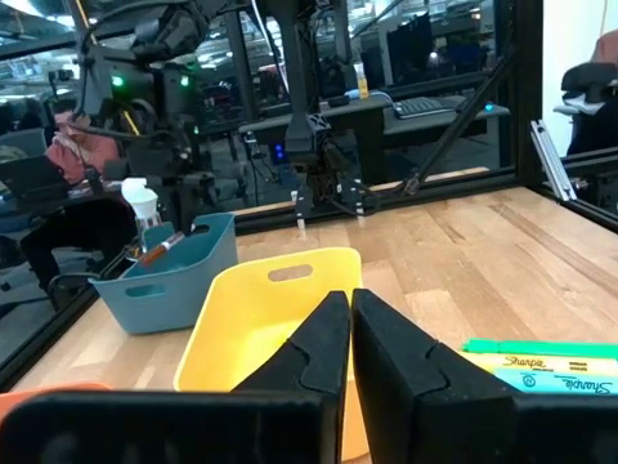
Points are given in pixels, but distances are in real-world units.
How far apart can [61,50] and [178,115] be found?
361.9cm

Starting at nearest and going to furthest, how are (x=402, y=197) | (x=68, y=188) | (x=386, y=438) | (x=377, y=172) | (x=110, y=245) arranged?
(x=386, y=438), (x=402, y=197), (x=377, y=172), (x=68, y=188), (x=110, y=245)

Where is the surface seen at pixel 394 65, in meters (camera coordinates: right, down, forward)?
(0.691, -1.344, 3.353)

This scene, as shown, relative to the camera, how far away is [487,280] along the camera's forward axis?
47.5cm

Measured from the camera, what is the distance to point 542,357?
31.6cm

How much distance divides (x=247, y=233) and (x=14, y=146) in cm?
341.0

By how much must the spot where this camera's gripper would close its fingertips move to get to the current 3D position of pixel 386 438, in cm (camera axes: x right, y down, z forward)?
(0.3, 1.7, -3.6)

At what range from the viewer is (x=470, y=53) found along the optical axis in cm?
332.6

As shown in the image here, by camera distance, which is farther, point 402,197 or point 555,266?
point 402,197

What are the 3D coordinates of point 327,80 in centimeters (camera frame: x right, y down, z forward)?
(3.2, -26.1, 72.0)

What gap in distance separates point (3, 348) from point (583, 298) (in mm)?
2842

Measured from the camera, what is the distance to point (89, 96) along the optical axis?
47.3 cm

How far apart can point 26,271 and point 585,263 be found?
3.939 metres

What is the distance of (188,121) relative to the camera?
20.19 inches

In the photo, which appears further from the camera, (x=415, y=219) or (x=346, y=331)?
(x=415, y=219)

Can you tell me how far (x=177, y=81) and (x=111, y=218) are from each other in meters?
2.335

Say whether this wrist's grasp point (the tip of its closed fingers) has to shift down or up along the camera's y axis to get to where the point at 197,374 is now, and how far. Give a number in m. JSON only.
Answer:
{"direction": "down", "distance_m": 0.083}

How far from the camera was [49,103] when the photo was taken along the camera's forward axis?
3432mm

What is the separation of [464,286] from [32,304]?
10.542ft

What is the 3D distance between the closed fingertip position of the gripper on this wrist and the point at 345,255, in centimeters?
31.6

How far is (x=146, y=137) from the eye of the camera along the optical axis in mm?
505

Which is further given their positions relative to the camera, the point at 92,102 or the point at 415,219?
the point at 415,219

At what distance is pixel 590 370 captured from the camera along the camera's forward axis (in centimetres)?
30.0

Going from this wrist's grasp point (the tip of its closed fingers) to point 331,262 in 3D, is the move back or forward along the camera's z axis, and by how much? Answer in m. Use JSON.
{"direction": "forward", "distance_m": 0.321}

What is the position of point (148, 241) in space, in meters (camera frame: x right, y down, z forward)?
(-0.242, 0.015, 0.630)

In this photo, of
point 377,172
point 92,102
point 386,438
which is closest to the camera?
point 386,438

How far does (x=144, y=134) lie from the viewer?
504 mm
